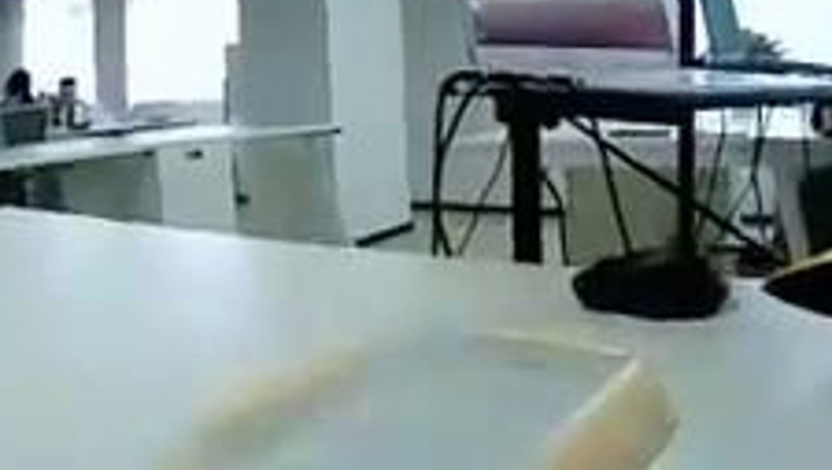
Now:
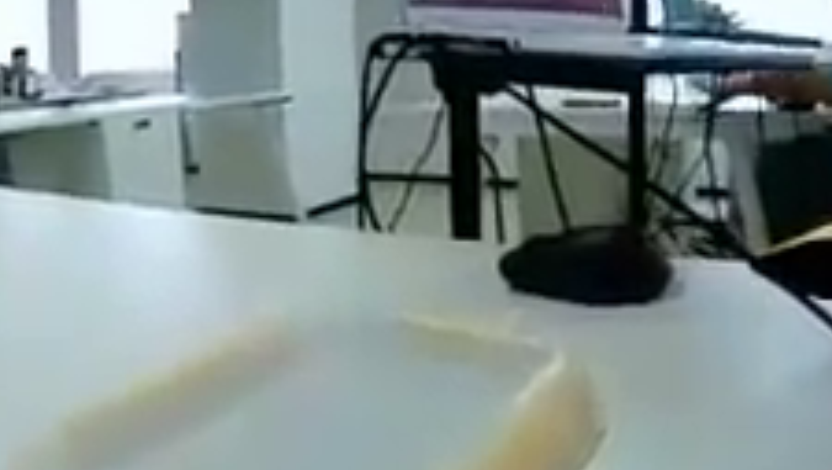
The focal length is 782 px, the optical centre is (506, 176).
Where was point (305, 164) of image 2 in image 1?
[353, 195]
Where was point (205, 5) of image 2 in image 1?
[253, 37]
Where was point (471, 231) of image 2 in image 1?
[533, 255]
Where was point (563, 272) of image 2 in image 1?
[631, 290]
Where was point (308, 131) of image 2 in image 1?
[356, 162]
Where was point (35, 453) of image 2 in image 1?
[170, 449]
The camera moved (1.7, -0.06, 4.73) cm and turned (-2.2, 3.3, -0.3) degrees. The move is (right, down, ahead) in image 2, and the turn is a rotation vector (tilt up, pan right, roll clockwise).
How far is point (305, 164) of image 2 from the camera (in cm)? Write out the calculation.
In image 1: (353, 195)
Lens distortion: small
With the camera's turn undone = (353, 195) rotated by (2.2, -3.3, 0.3) degrees = (306, 164)
Disparity in x = 306 - 305 = 1 px, too small to triangulate
Estimated depth ~ 414.4 cm
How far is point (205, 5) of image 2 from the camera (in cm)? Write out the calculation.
In image 1: (253, 37)
Lens distortion: too large to triangulate
Estimated depth ~ 416.6 cm
